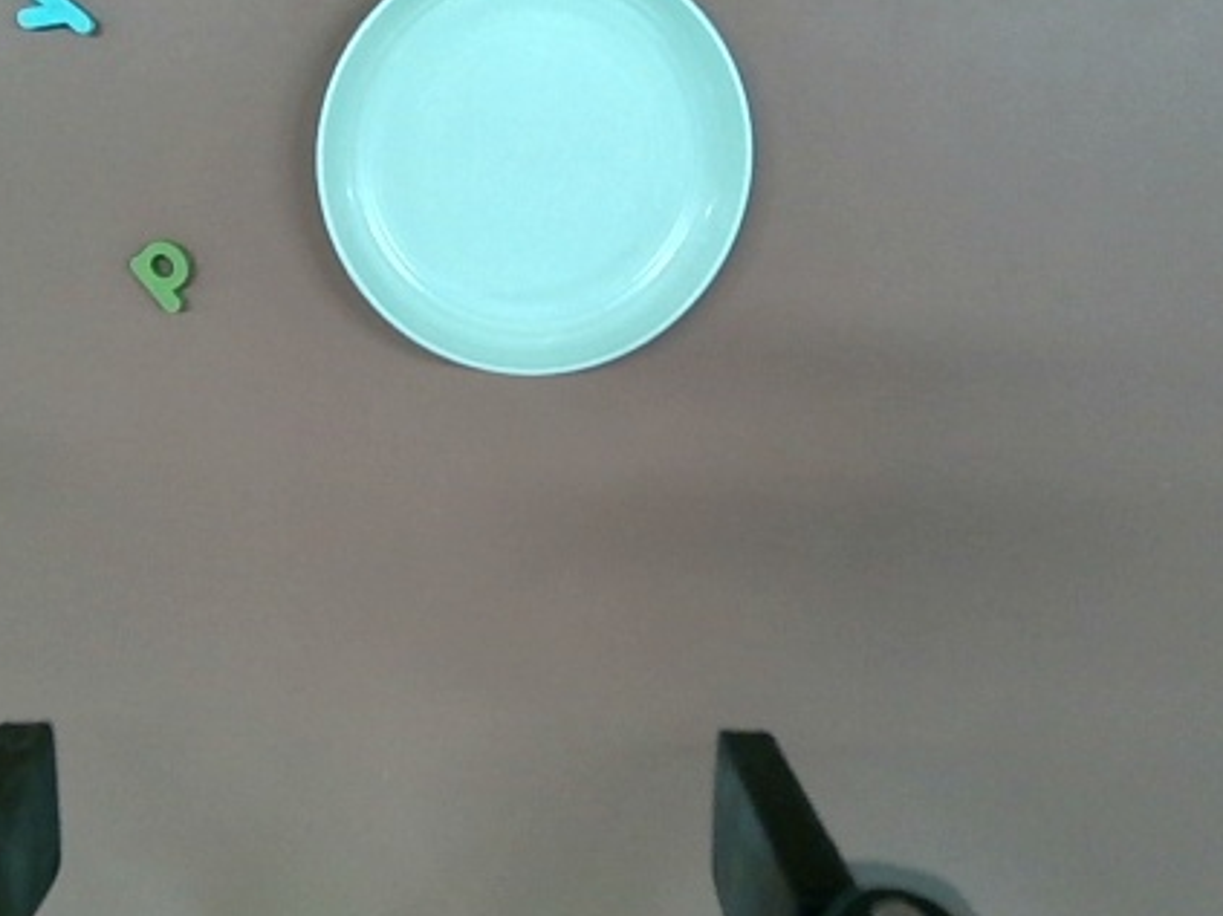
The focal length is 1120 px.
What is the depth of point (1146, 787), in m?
0.632
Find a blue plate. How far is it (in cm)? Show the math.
Location: (536, 119)
Edge pixels: (319, 156), (750, 156)
Span in pixels = 750 - 319 = 431 px
Physical span ≈ 19.7 cm
Distance = focal length · physical span / span in pixels = 1120 · 19.7 / 431 = 51.2 cm
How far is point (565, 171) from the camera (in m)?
0.530
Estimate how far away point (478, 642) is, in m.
0.596
